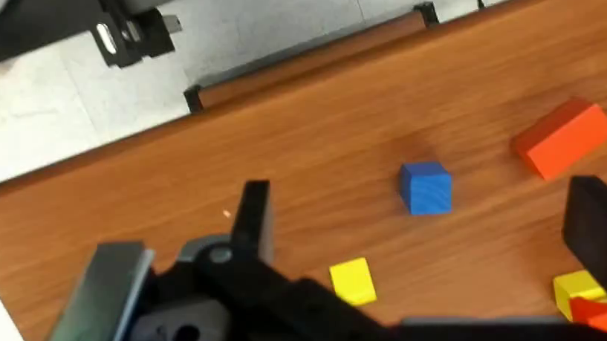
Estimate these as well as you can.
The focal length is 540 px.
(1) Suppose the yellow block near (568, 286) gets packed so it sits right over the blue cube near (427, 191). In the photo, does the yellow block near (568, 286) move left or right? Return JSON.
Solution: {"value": "left"}
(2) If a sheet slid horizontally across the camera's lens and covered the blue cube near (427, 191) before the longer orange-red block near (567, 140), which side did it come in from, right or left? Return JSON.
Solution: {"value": "left"}
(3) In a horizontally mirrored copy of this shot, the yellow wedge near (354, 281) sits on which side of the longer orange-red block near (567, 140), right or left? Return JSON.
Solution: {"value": "right"}
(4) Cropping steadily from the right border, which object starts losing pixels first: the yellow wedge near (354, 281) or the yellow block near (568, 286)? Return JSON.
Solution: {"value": "the yellow block"}
